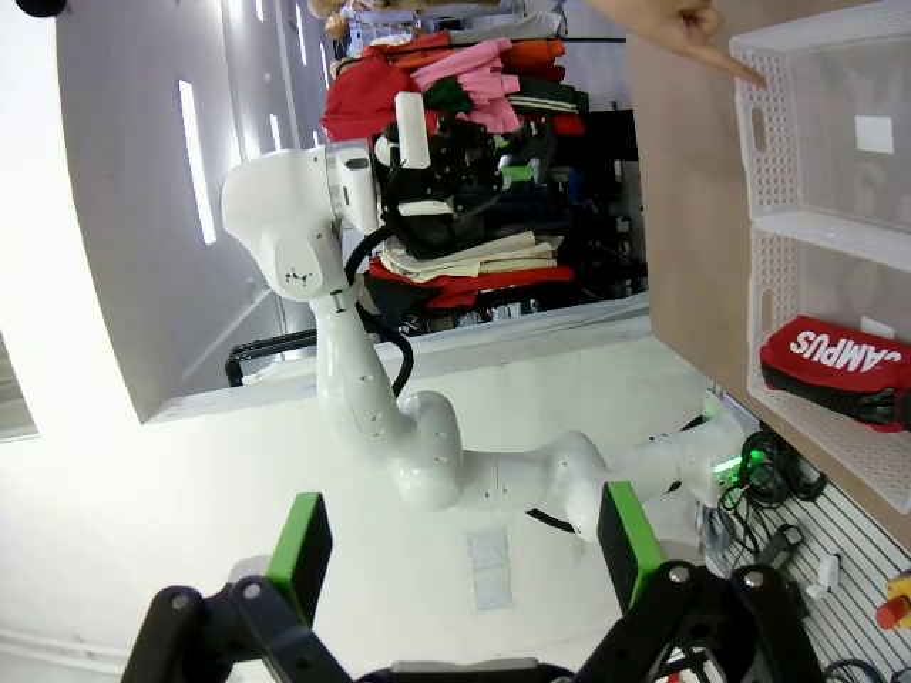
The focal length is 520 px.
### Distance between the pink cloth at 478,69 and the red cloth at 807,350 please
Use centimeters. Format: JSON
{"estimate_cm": 151.8}

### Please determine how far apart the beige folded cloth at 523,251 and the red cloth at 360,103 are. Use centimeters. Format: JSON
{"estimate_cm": 83.4}

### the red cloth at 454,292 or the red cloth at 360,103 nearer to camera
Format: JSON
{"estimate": "red cloth at 360,103"}

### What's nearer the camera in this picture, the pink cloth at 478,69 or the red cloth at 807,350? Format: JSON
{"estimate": "red cloth"}

